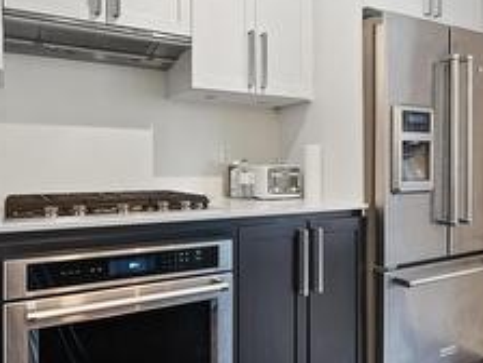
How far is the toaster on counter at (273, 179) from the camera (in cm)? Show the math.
Edge pixels: (251, 181), (303, 181)
Actual size ≈ 27.6 cm
Size in the image = 303 - 251 = 52 px
Focal length ≈ 420 px
Distance = focal length × actual size / size in the image = 420 × 27.6 / 52 = 222.9 cm
